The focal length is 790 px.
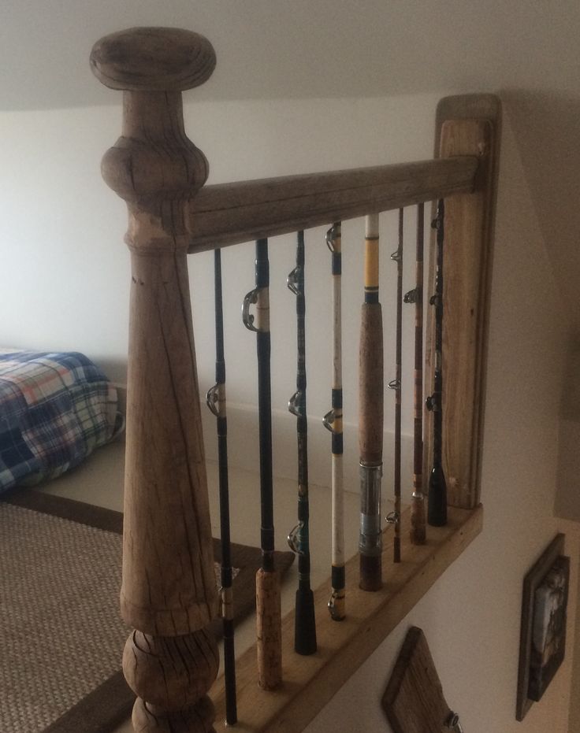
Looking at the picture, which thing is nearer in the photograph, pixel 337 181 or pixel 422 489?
pixel 337 181

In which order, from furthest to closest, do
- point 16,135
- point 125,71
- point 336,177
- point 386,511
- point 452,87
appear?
1. point 16,135
2. point 386,511
3. point 452,87
4. point 336,177
5. point 125,71

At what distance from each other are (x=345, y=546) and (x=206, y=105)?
45.2 inches

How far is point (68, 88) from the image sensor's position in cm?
217

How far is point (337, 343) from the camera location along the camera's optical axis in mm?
1264

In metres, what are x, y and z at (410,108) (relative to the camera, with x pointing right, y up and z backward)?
(0.26, 0.56, -1.72)

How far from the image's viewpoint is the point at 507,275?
5.84 feet

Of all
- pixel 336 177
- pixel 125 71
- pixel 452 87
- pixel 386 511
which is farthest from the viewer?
pixel 386 511

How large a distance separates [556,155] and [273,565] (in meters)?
1.07

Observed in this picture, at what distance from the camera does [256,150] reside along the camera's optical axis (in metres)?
1.96

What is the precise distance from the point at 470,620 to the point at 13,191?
1.89 metres

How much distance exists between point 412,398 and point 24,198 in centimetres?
146

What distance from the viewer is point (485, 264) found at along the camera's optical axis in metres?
1.64

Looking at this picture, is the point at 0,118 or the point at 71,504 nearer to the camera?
the point at 71,504

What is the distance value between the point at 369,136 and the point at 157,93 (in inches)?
43.1

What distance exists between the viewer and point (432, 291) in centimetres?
170

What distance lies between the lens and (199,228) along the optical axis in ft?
2.91

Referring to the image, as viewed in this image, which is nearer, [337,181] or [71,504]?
[337,181]

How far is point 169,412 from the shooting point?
2.81 feet

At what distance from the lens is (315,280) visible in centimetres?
195

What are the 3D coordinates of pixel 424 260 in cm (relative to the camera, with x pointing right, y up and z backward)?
(30, 24, -178)

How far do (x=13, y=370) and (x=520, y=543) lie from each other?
4.83ft

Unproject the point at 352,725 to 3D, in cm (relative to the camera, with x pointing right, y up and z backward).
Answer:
(11, -64, -140)
